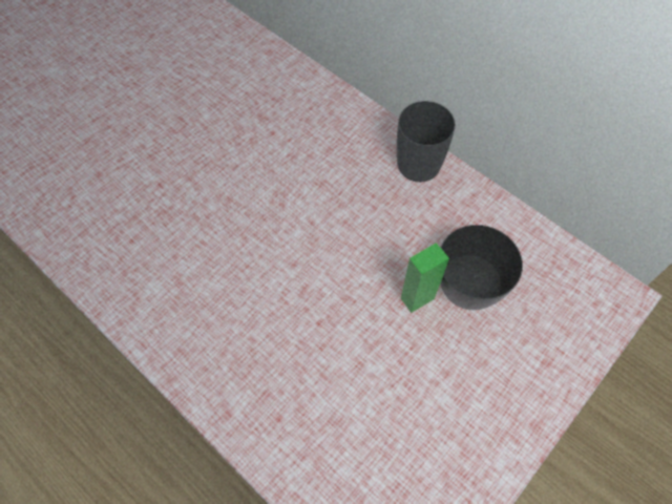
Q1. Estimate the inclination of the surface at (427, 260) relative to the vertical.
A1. approximately 90°

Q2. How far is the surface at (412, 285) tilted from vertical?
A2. approximately 0°

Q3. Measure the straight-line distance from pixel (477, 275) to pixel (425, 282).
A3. approximately 153 mm

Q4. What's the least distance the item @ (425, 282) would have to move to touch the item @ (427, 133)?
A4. approximately 193 mm

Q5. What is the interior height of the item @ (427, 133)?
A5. approximately 109 mm

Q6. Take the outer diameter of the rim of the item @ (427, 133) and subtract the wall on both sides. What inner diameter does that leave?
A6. approximately 91 mm

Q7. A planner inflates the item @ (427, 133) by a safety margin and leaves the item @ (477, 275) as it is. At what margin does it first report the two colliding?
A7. approximately 135 mm

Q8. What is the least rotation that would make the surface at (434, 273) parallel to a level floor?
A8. approximately 89°

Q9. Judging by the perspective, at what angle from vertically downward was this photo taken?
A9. approximately 27°

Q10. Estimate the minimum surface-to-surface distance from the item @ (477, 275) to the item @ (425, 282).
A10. approximately 5 mm

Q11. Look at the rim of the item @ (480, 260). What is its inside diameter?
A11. approximately 123 mm

